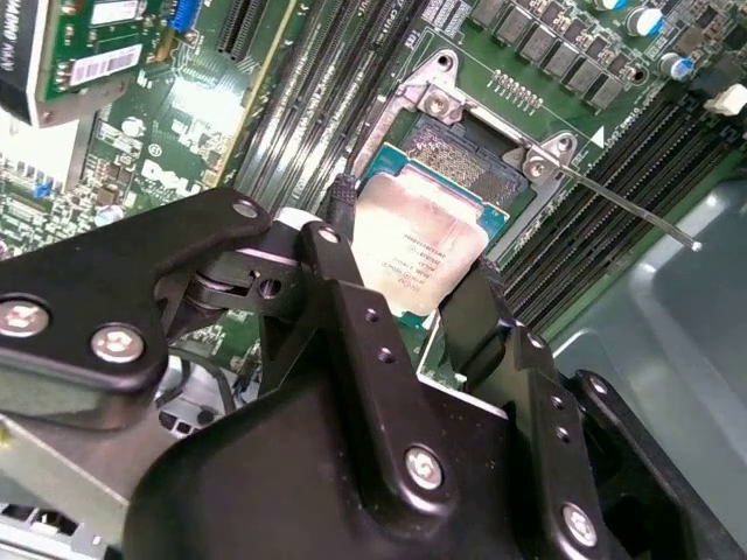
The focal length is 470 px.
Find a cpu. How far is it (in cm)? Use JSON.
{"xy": [420, 251], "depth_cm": 14.5}
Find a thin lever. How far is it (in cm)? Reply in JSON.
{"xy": [630, 209], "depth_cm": 14.0}
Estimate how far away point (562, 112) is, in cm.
17.1
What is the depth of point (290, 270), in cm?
10.4
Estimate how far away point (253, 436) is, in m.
0.06
